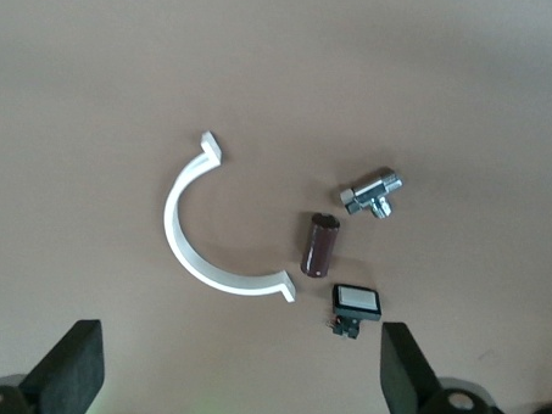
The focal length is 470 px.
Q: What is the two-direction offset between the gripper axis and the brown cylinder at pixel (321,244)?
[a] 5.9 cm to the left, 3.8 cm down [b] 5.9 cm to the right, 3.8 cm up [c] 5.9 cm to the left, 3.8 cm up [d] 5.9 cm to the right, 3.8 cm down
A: [d] 5.9 cm to the right, 3.8 cm down
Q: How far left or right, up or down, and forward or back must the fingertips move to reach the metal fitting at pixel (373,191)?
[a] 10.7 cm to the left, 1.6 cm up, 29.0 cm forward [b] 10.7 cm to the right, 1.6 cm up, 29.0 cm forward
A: [b] 10.7 cm to the right, 1.6 cm up, 29.0 cm forward
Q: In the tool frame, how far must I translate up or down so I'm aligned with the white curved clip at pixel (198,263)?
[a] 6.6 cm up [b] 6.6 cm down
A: [b] 6.6 cm down
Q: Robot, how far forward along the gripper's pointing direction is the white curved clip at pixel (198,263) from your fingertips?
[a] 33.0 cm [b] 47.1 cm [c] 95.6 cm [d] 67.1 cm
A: [a] 33.0 cm
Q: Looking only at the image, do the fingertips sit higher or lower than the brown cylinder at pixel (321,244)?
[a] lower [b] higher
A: [a] lower
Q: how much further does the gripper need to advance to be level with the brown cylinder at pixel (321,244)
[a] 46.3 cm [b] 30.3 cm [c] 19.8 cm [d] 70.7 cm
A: [b] 30.3 cm
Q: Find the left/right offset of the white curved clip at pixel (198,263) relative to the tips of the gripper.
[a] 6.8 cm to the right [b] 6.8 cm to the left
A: [b] 6.8 cm to the left
